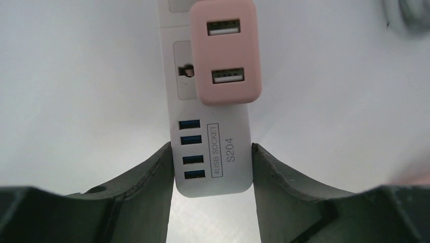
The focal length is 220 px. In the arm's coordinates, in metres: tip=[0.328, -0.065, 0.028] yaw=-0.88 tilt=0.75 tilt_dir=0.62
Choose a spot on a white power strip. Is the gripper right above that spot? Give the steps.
White power strip: pixel (231, 167)
Going straight down, the gripper lands at: (213, 148)
Gap right in the picture ≈ 0.008 m
Gap up in the picture ≈ -0.006 m
Picture right, in the arm's axes = (cos(yaw), sin(yaw)) = (cos(-0.88), sin(-0.88)) = (0.637, -0.771)
Picture up, in the arm's axes = (-sin(yaw), cos(yaw)) = (0.771, 0.637)
Move = gap right * picture right + gap up * picture up = 0.008 * (0.637, -0.771) + (-0.006) * (0.771, 0.637) = (0.000, -0.010) m
New position = tip + move = (0.328, -0.065) + (0.000, -0.010) = (0.328, -0.075) m
Distance to move = sqrt(0.000^2 + (-0.010)^2) = 0.010 m
Lined up (within 0.02 m)? 0.010 < 0.02, so yes
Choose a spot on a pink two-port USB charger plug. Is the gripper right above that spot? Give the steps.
Pink two-port USB charger plug: pixel (225, 51)
Going straight down, the gripper lands at: (213, 148)
Gap right in the picture ≈ 0.004 m
Gap up in the picture ≈ 0.056 m
Picture right, in the arm's axes = (cos(yaw), sin(yaw)) = (cos(-0.88), sin(-0.88)) = (0.637, -0.771)
Picture up, in the arm's axes = (-sin(yaw), cos(yaw)) = (0.771, 0.637)
Move = gap right * picture right + gap up * picture up = 0.004 * (0.637, -0.771) + 0.056 * (0.771, 0.637) = (0.046, 0.033) m
New position = tip + move = (0.328, -0.065) + (0.046, 0.033) = (0.374, -0.032) m
Distance to move = sqrt(0.046^2 + 0.033^2) = 0.057 m
Lined up (within 0.02 m)? 0.057 >= 0.02, so no
